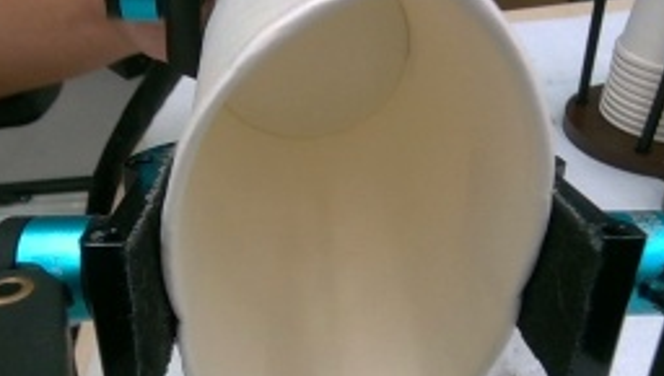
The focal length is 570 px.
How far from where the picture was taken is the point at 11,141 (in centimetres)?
156.3

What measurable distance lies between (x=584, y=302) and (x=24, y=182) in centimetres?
149.0

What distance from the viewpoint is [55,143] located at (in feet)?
5.016

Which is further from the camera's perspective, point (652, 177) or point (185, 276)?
point (652, 177)

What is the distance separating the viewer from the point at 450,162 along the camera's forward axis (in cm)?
11.6

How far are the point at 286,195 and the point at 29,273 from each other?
8.1cm

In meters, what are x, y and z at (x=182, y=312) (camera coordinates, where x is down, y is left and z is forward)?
(0.020, 0.023, 0.086)

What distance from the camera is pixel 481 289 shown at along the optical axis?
0.334 feet

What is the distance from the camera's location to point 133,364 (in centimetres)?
7.9

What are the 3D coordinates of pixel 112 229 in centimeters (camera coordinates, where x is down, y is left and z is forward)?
(0.6, 3.1, 7.8)

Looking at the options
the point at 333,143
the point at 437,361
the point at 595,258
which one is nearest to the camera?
the point at 595,258

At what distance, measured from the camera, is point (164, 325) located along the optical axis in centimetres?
8.6

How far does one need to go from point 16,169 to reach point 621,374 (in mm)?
1531

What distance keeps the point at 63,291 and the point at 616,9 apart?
60.7 cm

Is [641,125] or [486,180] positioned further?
[641,125]

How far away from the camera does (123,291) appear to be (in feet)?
0.245

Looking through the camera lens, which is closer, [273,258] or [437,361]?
[437,361]

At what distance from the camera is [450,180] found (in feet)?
0.380

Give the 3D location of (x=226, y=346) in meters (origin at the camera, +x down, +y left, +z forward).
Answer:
(0.028, 0.018, 0.096)

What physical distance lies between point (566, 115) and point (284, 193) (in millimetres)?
282

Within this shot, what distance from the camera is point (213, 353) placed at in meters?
0.093

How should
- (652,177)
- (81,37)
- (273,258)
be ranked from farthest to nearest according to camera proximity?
1. (652,177)
2. (81,37)
3. (273,258)

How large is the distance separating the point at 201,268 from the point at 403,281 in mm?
46
